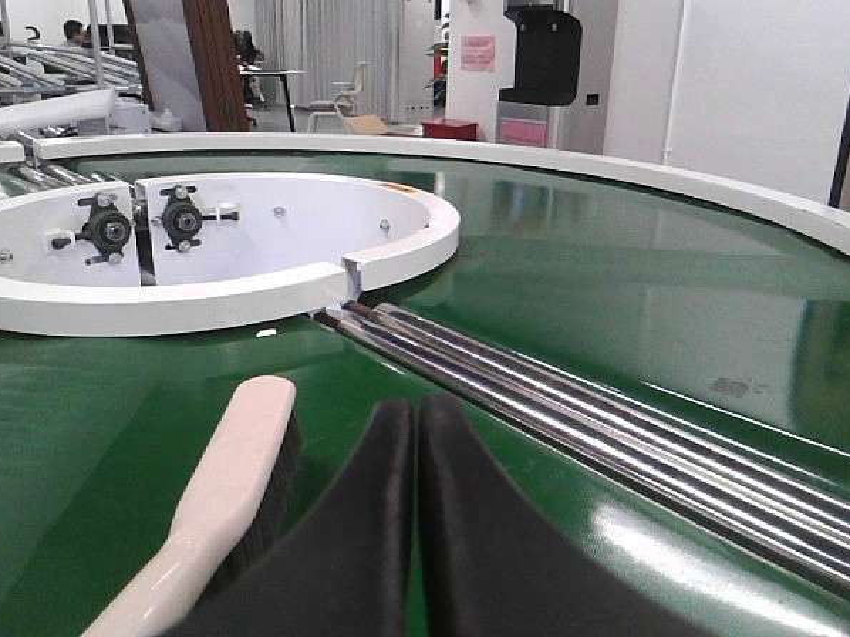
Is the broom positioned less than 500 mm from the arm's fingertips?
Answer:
yes
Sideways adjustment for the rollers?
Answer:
128 mm to the right
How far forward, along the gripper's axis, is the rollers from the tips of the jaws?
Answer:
approx. 336 mm
